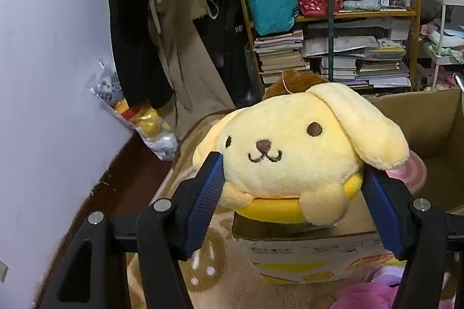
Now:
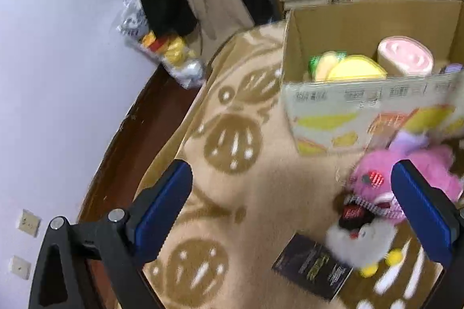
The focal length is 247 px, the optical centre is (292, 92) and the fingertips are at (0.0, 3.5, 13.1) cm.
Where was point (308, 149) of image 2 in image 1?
[276, 281]
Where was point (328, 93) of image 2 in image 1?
[292, 248]
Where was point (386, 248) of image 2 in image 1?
out of view
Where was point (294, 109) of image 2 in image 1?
[252, 257]
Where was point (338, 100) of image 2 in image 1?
[305, 252]
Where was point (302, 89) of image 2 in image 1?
[259, 244]
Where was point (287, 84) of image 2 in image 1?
[240, 238]
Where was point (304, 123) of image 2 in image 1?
[267, 266]
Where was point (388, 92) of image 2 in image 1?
[370, 242]
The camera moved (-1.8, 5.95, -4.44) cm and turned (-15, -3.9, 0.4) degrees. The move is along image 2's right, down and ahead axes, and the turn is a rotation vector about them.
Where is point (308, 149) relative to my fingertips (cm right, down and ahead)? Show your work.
Match in image 1: (276, 281)
Lens distortion: too large to triangulate
Estimated depth ≈ 26.0 cm
Right of the camera ≈ 1.8 cm
Down from the camera ≈ 6.1 cm
From the fingertips = (right, down, depth) - fingertips = (1.8, 6.1, 26.0) - (0.0, 3.5, 13.1) = (1.8, 2.6, 12.9) cm
Between the fingers? no
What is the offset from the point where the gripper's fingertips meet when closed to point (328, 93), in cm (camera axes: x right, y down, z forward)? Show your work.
Match in image 1: (292, 248)
Lens distortion: too large to triangulate
Estimated depth ≈ 19.6 cm
Right of the camera = (x - centre x) * depth / focal length = (328 - 292) * 19.6 / 247 = 2.9 cm
Down from the camera = (y - centre y) * depth / focal length = (93 - 92) * 19.6 / 247 = 0.1 cm
From the fingertips = (right, down, depth) - fingertips = (2.9, 0.1, 19.6) - (0.0, 3.5, 13.1) = (2.9, -3.4, 6.5) cm
Between the fingers? no
